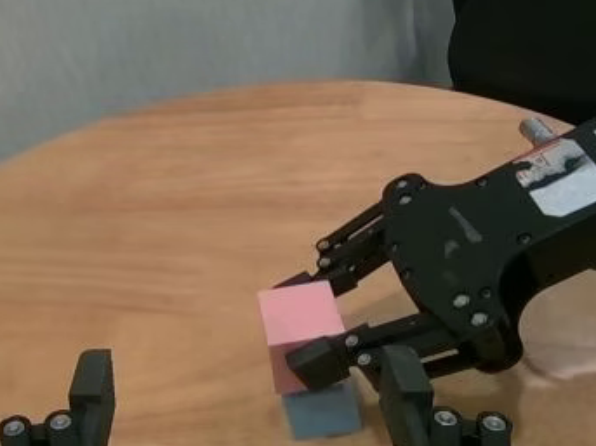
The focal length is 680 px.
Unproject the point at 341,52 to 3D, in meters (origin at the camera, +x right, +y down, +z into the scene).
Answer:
(0.071, -0.284, 1.139)

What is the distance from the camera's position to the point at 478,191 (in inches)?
10.68

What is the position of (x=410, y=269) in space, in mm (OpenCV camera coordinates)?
(41, 17, 262)

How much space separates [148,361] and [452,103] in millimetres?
267

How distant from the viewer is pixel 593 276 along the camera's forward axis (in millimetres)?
349

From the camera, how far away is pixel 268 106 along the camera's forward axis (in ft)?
1.675

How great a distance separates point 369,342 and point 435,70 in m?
1.367

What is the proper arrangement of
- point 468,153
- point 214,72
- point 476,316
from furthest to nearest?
point 214,72 > point 468,153 > point 476,316

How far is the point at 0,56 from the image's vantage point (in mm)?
538

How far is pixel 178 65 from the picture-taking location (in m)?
0.757

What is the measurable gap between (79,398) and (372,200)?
11.20 inches

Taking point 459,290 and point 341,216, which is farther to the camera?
point 341,216

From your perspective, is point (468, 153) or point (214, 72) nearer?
point (468, 153)

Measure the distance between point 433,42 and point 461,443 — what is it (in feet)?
4.689

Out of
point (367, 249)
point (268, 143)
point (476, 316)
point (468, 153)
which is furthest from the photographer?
point (268, 143)

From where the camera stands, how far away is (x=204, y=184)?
453 millimetres

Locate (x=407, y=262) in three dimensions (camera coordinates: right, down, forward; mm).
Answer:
(40, 15, 264)

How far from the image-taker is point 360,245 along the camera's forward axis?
0.955 ft

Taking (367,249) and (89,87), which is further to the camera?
(89,87)

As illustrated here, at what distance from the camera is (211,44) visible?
80.5 centimetres

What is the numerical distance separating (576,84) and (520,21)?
0.676ft

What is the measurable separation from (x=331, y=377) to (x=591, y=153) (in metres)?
0.125

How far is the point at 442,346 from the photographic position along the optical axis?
0.786 ft
